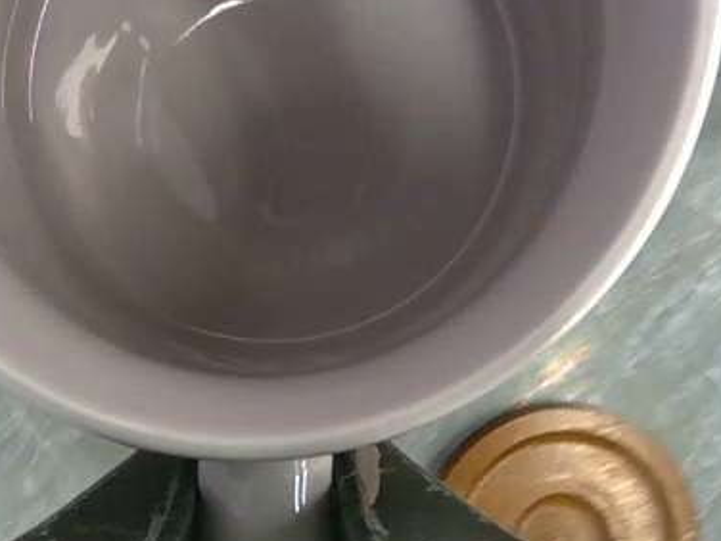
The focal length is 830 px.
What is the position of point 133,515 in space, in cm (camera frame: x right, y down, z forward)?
(-2.4, 2.6, 8.4)

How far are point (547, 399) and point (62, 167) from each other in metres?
0.25

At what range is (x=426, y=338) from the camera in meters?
0.09

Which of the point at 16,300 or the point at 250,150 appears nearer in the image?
the point at 16,300

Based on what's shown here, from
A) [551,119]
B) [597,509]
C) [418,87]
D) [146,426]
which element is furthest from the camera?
[597,509]

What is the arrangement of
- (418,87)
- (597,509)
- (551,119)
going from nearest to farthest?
(551,119), (418,87), (597,509)

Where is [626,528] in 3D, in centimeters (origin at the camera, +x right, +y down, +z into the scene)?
(10.3, 10.1, 33.2)

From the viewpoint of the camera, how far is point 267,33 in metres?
0.14

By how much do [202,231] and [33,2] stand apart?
4.6 centimetres

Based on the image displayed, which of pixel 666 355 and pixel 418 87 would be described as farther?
pixel 666 355

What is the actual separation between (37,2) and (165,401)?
80 millimetres

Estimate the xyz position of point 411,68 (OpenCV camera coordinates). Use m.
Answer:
(0.008, -0.034, 0.143)

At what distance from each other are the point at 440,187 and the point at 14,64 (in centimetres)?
7.2

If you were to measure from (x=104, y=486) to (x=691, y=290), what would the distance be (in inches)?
11.98

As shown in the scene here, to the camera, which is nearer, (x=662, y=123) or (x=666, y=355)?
(x=662, y=123)

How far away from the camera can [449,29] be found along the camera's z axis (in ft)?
0.46

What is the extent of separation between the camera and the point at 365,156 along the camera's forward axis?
0.15m

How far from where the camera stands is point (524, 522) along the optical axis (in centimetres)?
32.5

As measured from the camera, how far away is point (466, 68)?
0.14m

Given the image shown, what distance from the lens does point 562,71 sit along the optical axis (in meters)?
0.12

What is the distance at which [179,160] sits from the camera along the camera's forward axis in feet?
0.47

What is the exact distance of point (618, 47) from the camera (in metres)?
0.10

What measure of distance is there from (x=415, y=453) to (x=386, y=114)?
205 mm
